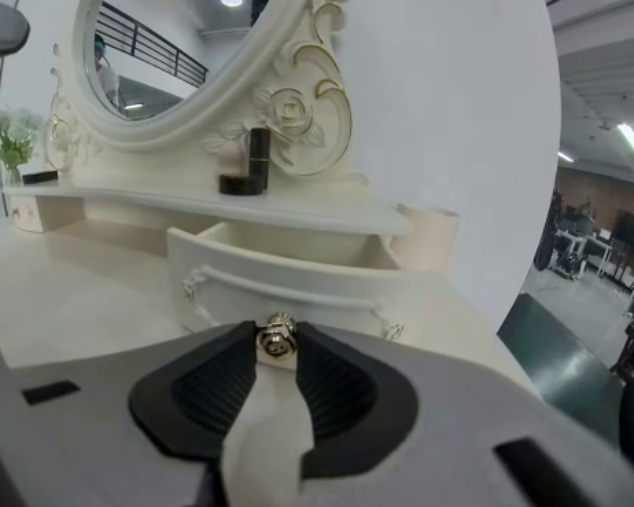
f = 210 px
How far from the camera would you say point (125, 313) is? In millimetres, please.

135 mm

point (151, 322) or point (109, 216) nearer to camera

point (151, 322)

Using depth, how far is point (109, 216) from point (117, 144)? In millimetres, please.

146 mm

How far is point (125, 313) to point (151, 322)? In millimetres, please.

30 mm

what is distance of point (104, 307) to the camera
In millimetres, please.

132 mm

